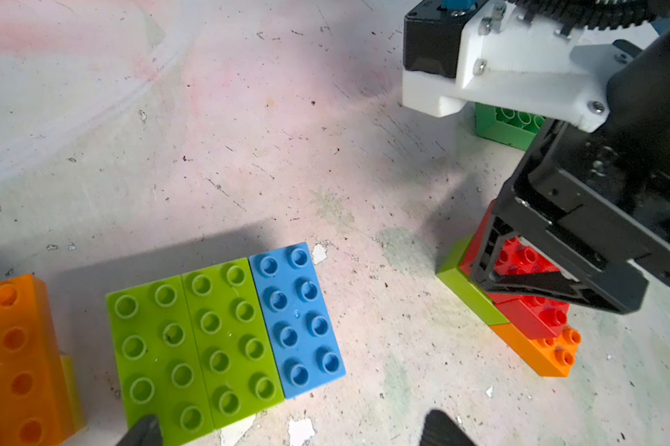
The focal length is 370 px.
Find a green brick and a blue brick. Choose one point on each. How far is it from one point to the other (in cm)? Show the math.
Green brick: pixel (240, 373), depth ≈ 16.1 cm
Blue brick: pixel (295, 312), depth ≈ 17.5 cm
Gap across the image ≈ 3.2 cm
Depth gap = 17.5 − 16.1 = 1.4 cm
Total distance = √(gap across the image² + depth gap²) = √(3.2² + 1.4²) = 3.5 cm
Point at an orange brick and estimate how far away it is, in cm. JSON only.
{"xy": [8, 389], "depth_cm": 13.7}
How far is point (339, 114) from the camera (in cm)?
27.1
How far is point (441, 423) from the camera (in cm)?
8.6
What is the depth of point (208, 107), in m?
0.243
